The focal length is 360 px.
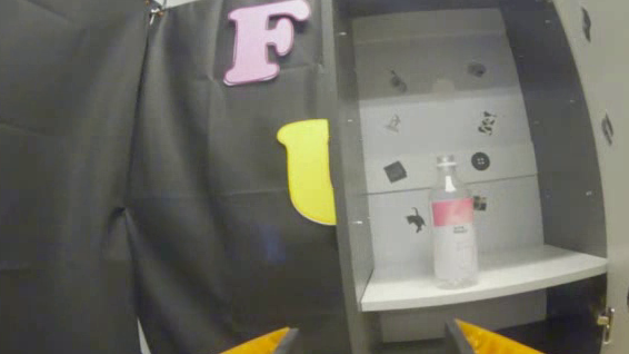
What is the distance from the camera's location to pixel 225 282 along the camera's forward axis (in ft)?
3.519

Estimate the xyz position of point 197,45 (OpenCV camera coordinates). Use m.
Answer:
(-0.484, -0.574, 1.270)

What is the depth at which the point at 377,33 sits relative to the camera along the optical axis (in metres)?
0.833

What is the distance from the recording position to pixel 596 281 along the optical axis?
1.377 feet

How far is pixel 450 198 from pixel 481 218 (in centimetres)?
30.2

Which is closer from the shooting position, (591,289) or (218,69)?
(591,289)

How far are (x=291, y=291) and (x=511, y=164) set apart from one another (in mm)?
731

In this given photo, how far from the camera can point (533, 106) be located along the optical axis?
661 mm

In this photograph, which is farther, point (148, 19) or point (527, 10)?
point (148, 19)

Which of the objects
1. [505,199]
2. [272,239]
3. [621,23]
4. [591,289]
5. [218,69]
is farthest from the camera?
[218,69]

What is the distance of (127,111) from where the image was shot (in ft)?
4.023

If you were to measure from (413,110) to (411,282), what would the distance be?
1.467 feet

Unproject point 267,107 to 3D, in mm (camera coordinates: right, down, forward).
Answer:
(-160, -255, 1143)

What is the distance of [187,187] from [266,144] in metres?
0.313

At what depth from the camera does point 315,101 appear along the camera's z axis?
1.109 metres

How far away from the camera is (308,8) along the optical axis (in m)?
1.194

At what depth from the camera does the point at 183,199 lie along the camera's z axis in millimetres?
1118

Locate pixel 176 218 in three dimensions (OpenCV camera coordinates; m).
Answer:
(-0.461, 0.160, 1.111)

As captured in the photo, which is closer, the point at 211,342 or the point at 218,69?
the point at 211,342

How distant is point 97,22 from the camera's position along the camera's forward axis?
1.075 m

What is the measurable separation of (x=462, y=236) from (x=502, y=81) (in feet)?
1.677

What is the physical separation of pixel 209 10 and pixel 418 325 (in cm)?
145.2

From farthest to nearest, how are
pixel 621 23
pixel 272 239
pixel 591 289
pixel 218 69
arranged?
1. pixel 218 69
2. pixel 272 239
3. pixel 591 289
4. pixel 621 23
